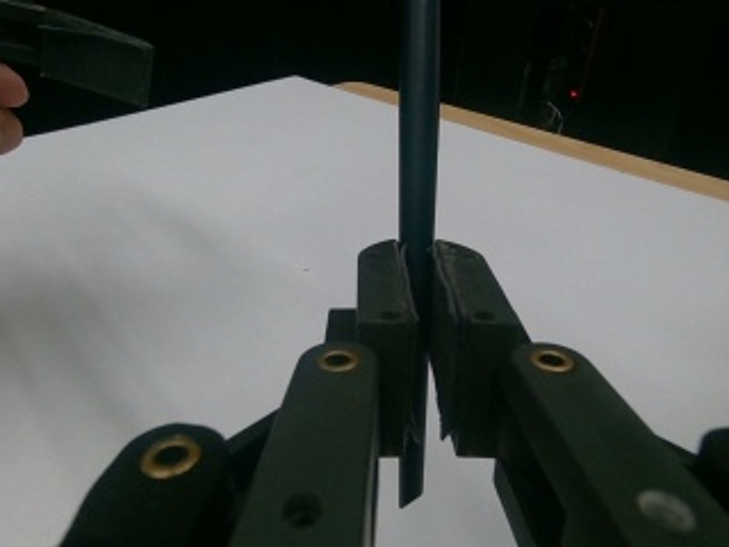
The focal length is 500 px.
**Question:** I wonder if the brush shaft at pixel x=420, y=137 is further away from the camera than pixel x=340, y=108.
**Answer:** No

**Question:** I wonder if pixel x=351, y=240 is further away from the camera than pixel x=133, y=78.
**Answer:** Yes

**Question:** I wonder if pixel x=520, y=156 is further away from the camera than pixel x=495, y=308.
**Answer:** Yes

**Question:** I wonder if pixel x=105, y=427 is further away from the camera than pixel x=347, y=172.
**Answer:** No

